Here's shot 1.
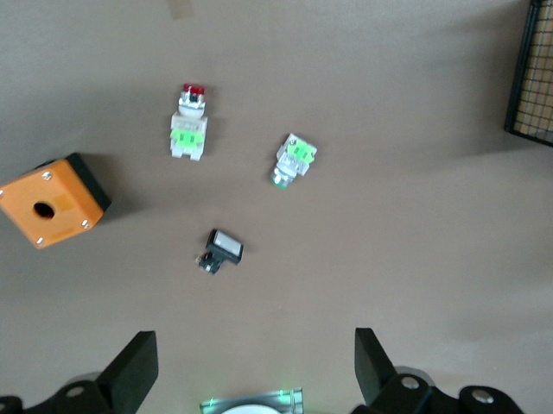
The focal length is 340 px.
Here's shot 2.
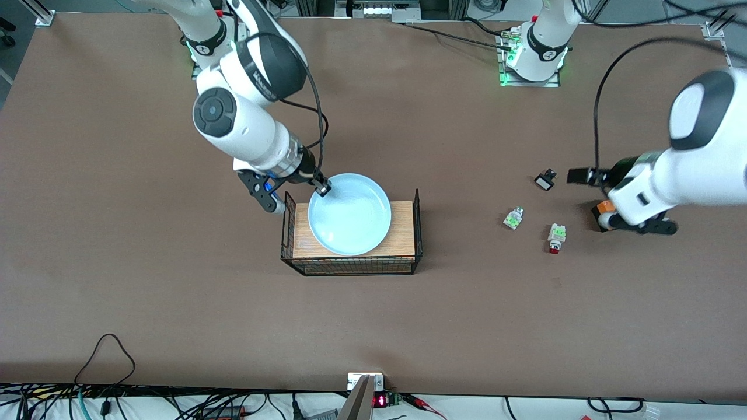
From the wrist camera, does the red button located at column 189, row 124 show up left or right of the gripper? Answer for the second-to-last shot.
left
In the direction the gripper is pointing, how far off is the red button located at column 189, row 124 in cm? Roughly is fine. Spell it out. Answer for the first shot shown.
twenty-two centimetres
